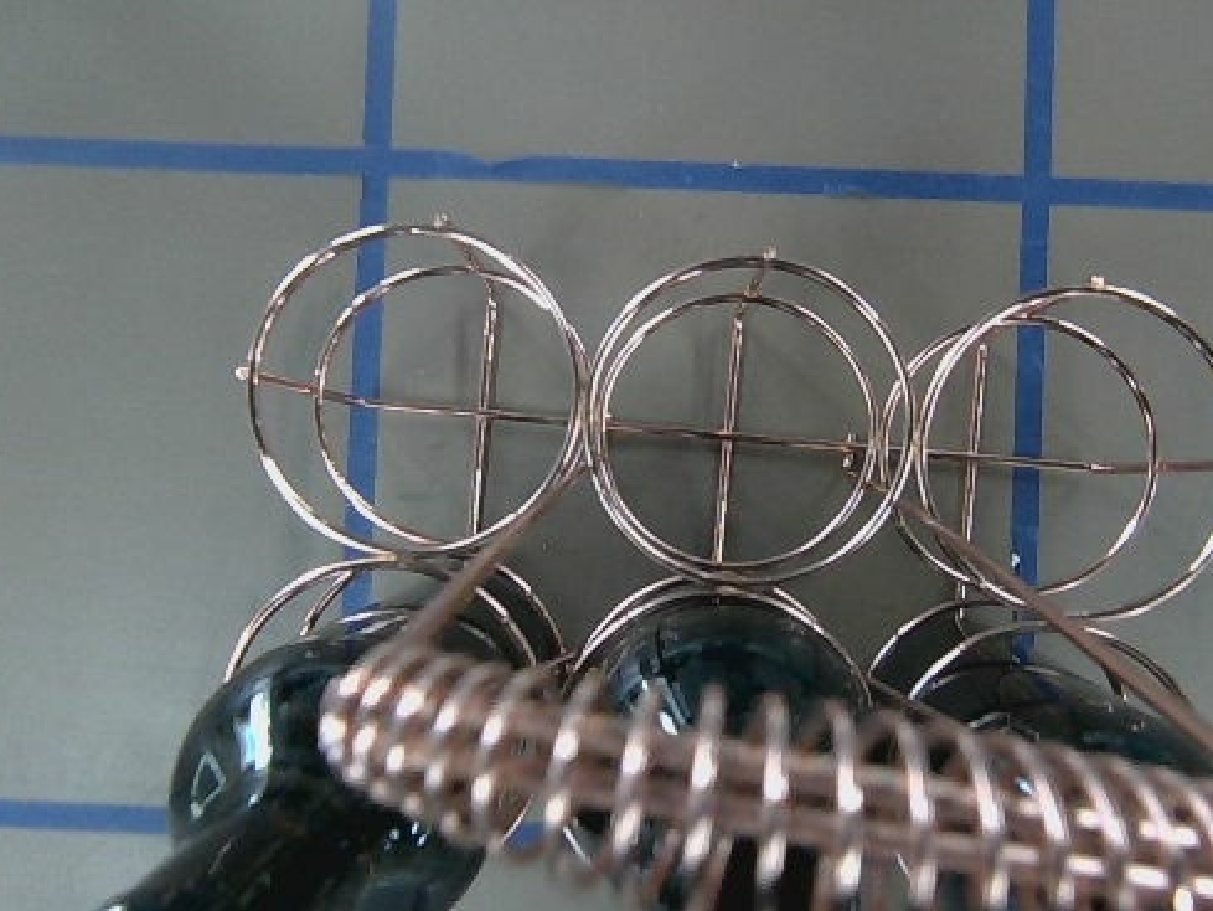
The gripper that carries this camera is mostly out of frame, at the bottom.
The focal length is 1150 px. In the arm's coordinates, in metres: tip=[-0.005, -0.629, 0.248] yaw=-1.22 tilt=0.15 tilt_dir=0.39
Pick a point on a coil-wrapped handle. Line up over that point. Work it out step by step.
Coil-wrapped handle: pixel (884, 837)
Where the gripper would land: (729, 676)
Offset right in the image ≈ 0.005 m
Offset up in the image ≈ 0.026 m, after correcting for the viewing angle (in raw pixels, the point is below the landing spot)
Image right, in the arm's axes = (cos(yaw), sin(yaw)) = (cos(-1.22), sin(-1.22)) = (0.344, -0.939)
Image up, in the arm's axes = (-sin(yaw), cos(yaw)) = (0.939, 0.344)
Move = offset right × image right + offset up × image up = 0.005 × (0.344, -0.939) + 0.026 × (0.939, 0.344) = (0.026, 0.004) m
New position = tip + move = (-0.005, -0.629) + (0.026, 0.004) = (0.021, -0.625) m
Length of the move = √(0.026² + 0.004²) = 0.026 m
Lined up to begin with (within 0.02 m)? 0.026 ≥ 0.02, so no
